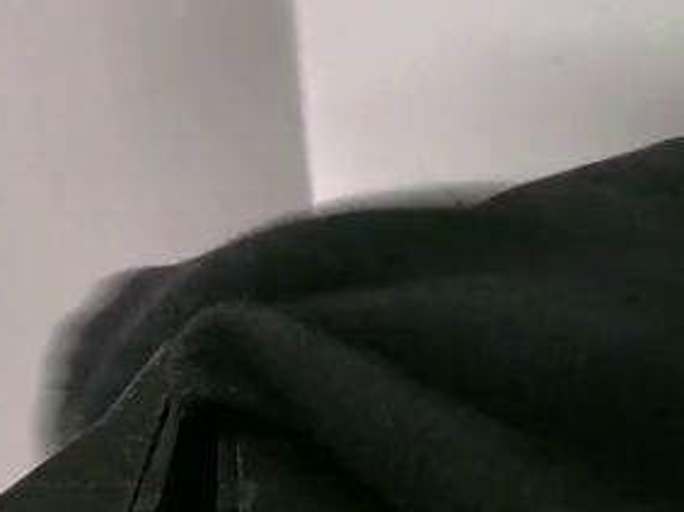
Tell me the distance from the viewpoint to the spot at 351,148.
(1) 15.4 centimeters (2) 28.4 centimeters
2
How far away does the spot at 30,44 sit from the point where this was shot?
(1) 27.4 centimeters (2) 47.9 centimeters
1
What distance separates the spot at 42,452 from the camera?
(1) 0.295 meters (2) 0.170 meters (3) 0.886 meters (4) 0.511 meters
1
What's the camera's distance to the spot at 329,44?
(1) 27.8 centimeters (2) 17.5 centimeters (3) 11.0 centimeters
1
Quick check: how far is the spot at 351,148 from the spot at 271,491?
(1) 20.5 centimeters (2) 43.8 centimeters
1
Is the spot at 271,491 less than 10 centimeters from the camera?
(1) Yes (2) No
1
